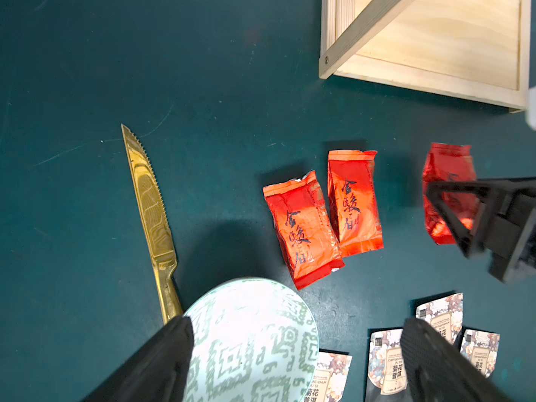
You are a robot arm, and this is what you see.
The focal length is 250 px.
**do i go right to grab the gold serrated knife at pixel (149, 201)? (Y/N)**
N.

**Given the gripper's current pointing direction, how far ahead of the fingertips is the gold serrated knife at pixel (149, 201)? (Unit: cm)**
Approx. 12.7 cm.

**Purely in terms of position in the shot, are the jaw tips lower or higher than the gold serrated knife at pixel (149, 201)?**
Lower.

